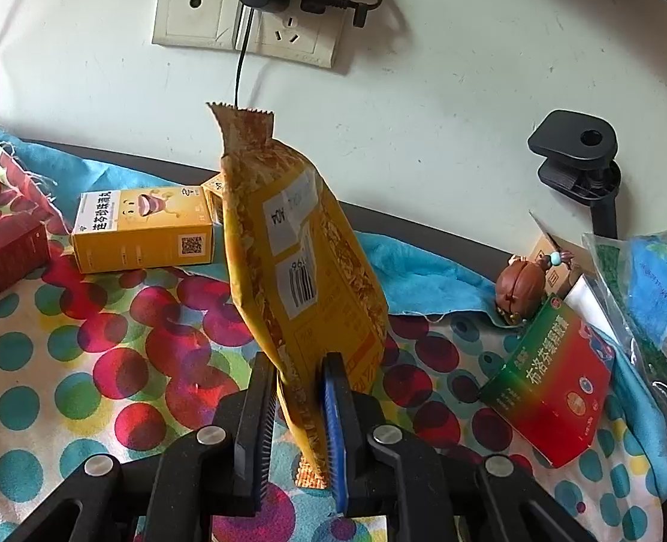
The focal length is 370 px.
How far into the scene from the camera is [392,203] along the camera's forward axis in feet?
1.138

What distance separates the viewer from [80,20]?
24.3 cm

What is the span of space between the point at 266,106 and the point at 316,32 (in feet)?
0.268

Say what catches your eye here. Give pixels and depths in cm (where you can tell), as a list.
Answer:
- spotted counter (0, 463)
- yellow packet (300, 270): 11.4 cm

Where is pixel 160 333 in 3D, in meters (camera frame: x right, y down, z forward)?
(-0.089, 0.033, 0.173)

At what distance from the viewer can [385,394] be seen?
183 mm

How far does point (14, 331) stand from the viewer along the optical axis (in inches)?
5.50

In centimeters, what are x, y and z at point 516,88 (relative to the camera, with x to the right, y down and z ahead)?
(16.6, -15.9, 26.9)

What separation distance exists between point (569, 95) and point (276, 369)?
1.126 ft

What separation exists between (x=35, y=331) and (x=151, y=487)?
147mm

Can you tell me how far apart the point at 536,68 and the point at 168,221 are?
0.321 metres

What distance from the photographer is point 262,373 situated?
103 mm

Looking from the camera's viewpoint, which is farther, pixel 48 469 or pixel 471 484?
pixel 48 469

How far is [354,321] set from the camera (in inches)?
5.56

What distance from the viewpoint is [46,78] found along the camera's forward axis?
27.7cm

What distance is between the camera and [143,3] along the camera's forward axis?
240 mm

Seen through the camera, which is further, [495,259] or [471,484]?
[495,259]

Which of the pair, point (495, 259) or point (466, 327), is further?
point (495, 259)
